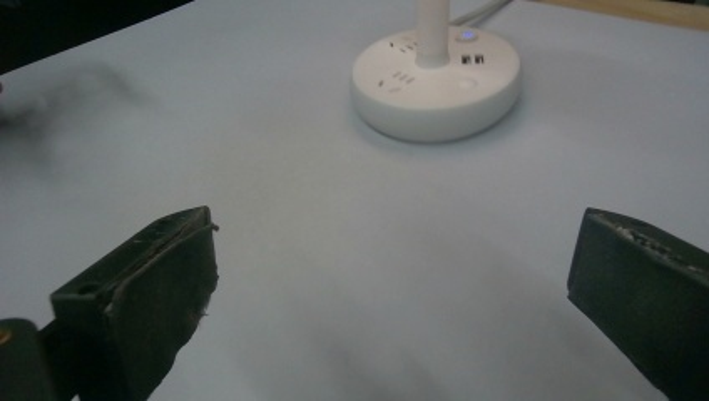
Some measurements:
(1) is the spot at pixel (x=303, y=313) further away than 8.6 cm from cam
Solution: yes
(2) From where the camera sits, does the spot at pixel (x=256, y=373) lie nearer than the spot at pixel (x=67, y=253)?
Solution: yes
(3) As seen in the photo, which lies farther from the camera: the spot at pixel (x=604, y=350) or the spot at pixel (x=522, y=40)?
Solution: The spot at pixel (x=522, y=40) is the more distant one.
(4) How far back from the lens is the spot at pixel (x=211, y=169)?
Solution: Somewhere near 25.6 cm.
